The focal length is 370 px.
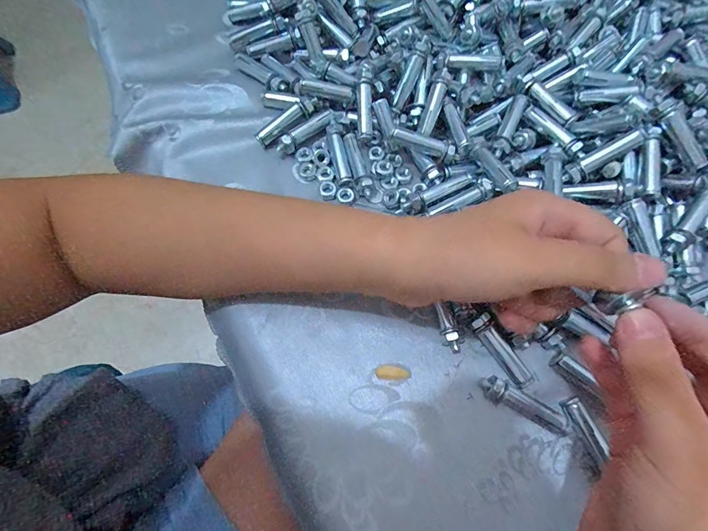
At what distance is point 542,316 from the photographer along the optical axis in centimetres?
18.7

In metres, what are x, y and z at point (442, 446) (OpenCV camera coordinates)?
(0.053, 0.109, 0.220)

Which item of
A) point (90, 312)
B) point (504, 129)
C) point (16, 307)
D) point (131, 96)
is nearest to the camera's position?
point (16, 307)

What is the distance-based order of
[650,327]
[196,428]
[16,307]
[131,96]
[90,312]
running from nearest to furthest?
[650,327], [16,307], [131,96], [196,428], [90,312]

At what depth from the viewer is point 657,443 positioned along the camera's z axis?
0.427 ft

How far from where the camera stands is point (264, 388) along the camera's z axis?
0.778ft

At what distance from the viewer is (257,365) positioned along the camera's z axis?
0.241 metres

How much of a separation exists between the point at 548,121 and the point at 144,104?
0.319 m

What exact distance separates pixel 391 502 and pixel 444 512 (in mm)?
30

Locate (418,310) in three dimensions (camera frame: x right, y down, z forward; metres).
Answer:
(0.044, 0.031, 0.246)

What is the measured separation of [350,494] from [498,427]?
0.098m

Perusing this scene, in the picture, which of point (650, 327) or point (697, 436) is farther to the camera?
point (650, 327)

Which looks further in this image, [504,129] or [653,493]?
[504,129]

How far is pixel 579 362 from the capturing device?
225 millimetres

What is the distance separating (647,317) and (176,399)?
424 millimetres

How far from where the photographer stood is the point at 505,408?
0.229 metres

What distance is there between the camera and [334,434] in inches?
8.61

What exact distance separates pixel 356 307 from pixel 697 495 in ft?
0.580

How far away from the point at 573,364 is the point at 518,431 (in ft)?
0.175

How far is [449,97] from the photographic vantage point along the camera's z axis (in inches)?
11.18

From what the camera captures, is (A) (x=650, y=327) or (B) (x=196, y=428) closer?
(A) (x=650, y=327)

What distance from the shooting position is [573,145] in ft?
0.850

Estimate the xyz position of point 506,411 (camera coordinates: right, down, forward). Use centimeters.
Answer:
(9.5, 9.1, 22.9)
